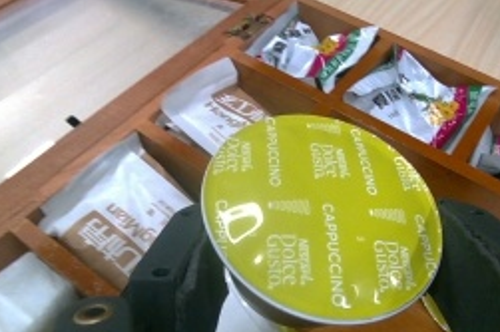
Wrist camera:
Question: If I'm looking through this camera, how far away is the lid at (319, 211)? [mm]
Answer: Approximately 88 millimetres.

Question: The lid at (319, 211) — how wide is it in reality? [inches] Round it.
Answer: Approximately 2 inches.

